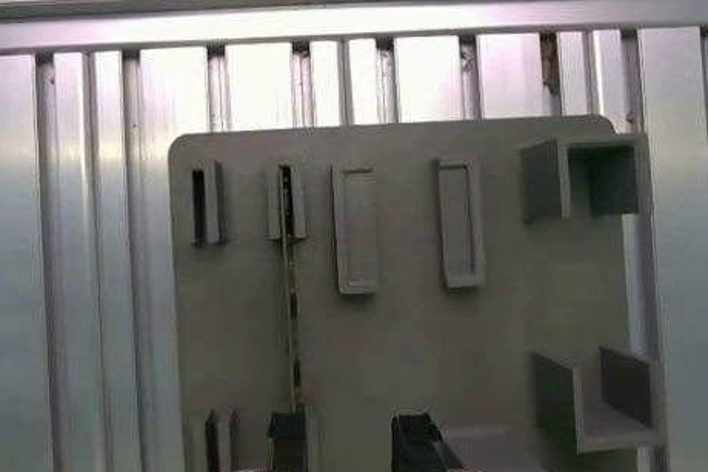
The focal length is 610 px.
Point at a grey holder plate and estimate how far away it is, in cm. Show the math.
Location: (407, 349)
Edge pixels: (180, 355), (626, 333)
Apparent size = √((626 − 180)² + (355 − 333)²) = 447 px
Real size ≈ 20.5 cm
Distance = focal length × real size / apparent size = 610 × 20.5 / 447 = 28.0 cm
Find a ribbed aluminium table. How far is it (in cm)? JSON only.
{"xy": [8, 289], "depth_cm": 27.8}
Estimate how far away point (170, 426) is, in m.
0.28
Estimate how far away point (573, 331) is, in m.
0.28
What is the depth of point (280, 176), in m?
0.25
